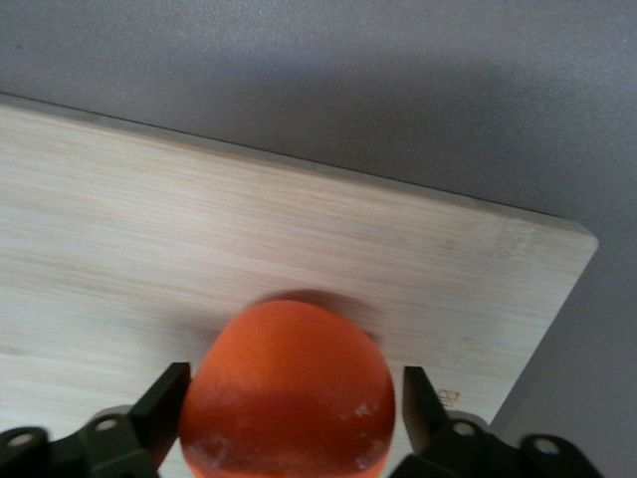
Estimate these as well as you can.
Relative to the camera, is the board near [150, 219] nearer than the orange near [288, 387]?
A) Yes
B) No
B
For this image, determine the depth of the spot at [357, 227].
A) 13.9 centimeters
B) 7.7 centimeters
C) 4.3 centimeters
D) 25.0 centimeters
A
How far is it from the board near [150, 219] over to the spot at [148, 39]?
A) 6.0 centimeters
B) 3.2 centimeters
A
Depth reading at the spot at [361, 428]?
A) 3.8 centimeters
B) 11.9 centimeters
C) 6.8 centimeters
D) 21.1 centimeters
B
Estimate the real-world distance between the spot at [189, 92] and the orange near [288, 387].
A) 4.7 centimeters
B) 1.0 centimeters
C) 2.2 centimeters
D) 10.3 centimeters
D
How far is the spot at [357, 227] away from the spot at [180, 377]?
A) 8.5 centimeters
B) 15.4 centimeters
A
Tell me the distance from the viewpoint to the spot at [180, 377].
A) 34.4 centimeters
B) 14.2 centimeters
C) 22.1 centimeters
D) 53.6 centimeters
B
